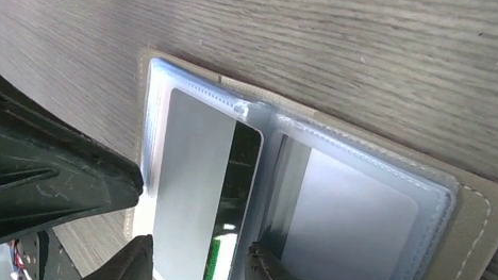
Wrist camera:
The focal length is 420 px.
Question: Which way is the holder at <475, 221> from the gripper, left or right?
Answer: From what I can see, right.

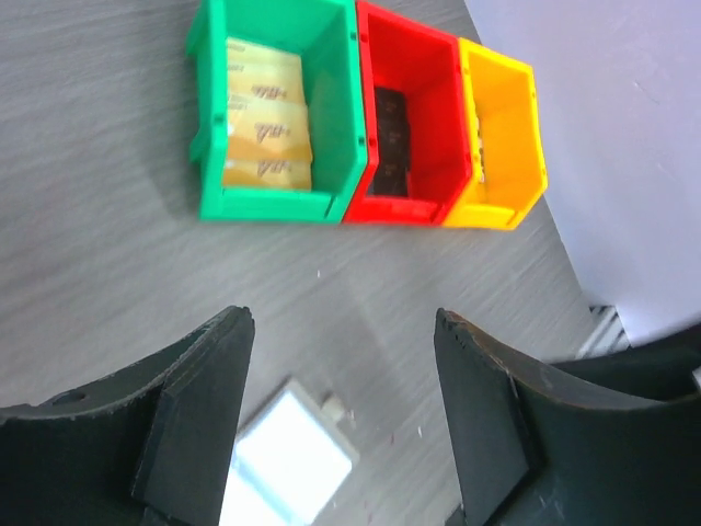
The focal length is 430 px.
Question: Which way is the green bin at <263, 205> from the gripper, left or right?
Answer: From what I can see, left.

